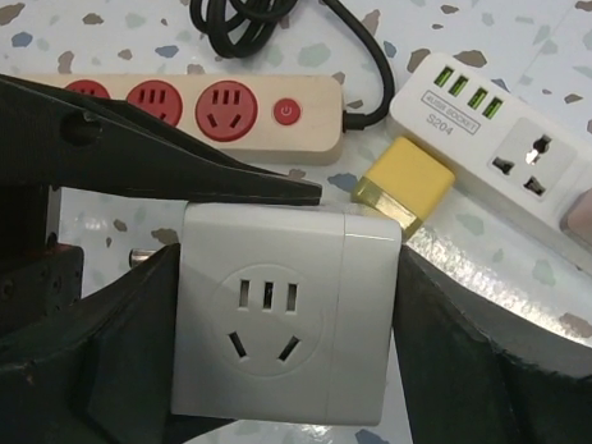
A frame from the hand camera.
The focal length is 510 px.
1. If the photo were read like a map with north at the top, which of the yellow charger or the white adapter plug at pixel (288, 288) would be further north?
The yellow charger.
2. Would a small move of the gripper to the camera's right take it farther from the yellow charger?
No.
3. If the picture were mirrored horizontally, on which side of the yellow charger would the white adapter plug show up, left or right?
Right.
